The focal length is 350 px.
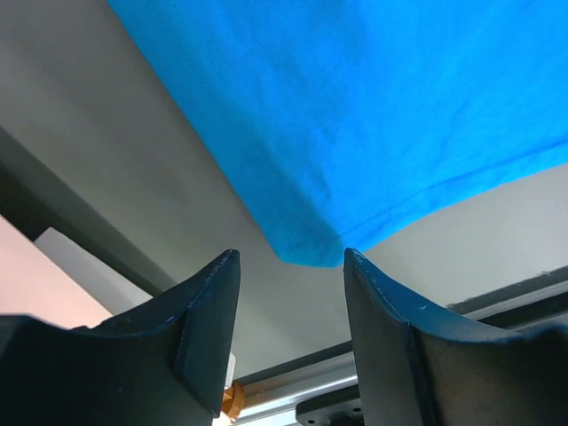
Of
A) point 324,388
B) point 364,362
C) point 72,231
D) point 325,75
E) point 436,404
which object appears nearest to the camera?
point 436,404

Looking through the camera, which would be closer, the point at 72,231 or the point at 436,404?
the point at 436,404

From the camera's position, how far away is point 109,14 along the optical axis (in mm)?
119

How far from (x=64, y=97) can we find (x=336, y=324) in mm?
185

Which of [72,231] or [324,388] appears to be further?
[324,388]

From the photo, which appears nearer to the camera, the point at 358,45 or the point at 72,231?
the point at 358,45

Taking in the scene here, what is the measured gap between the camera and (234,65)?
0.13 metres

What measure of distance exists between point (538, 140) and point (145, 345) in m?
0.16

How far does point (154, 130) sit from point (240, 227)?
60 mm

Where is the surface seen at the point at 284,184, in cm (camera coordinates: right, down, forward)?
(-0.2, -1.3, 15.5)

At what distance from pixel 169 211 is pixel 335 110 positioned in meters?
0.09

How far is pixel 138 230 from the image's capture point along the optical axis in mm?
176

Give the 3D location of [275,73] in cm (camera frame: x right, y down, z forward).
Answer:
(-0.5, -5.2, 12.8)

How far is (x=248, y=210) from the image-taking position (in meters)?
0.17

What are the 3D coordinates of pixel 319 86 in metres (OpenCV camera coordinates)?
(0.012, -0.048, 0.131)

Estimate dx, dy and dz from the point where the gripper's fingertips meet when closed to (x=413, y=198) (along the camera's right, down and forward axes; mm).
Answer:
(56, -26, 8)

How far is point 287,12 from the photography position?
0.12 m

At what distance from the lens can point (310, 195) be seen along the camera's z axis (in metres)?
0.16

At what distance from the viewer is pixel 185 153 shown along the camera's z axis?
15.0 centimetres

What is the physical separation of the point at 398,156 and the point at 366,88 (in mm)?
33

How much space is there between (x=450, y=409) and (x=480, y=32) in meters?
0.12

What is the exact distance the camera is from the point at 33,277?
138 millimetres

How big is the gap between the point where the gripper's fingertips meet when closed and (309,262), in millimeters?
28

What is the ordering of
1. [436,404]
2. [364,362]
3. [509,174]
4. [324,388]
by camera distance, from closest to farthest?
[436,404]
[364,362]
[509,174]
[324,388]

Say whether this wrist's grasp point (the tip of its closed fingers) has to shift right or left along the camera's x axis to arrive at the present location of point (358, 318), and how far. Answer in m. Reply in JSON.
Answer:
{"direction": "right", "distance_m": 0.022}

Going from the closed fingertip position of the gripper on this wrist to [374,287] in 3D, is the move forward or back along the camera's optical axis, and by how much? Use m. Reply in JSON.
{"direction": "back", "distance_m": 0.050}

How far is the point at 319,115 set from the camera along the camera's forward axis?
0.451 feet
